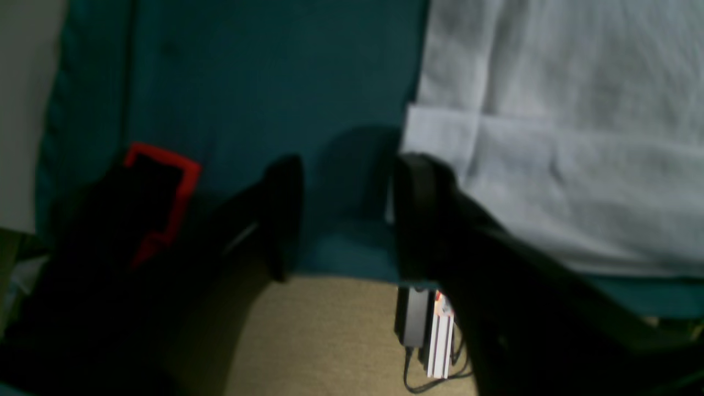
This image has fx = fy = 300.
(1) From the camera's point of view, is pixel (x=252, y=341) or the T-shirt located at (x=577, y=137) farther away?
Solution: pixel (x=252, y=341)
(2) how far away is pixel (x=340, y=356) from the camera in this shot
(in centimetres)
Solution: approximately 93.2 cm
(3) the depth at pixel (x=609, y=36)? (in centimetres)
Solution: approximately 13.2 cm
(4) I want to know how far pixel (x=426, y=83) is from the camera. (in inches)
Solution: approximately 5.3 in
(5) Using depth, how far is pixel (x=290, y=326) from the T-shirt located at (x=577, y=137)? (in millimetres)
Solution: approximately 948 mm
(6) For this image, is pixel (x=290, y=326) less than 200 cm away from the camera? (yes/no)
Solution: yes
